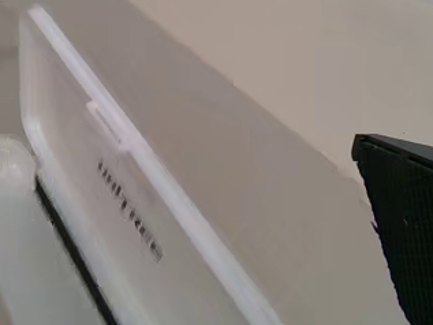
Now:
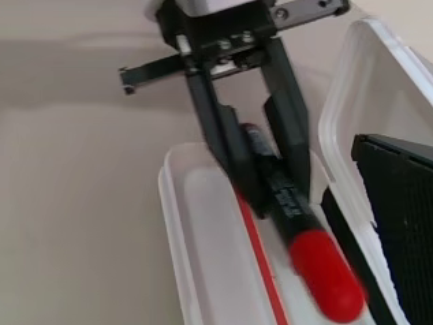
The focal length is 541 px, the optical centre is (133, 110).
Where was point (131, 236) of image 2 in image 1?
out of view
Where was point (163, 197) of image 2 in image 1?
out of view
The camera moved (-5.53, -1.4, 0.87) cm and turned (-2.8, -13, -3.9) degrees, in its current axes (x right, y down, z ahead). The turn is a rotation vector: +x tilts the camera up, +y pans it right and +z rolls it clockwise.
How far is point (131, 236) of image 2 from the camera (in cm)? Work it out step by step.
Same point in image 1: out of view, so can't triangulate
Depth: about 26.4 cm
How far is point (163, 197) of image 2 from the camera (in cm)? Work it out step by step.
Same point in image 1: out of view, so can't triangulate
Depth: about 28.3 cm
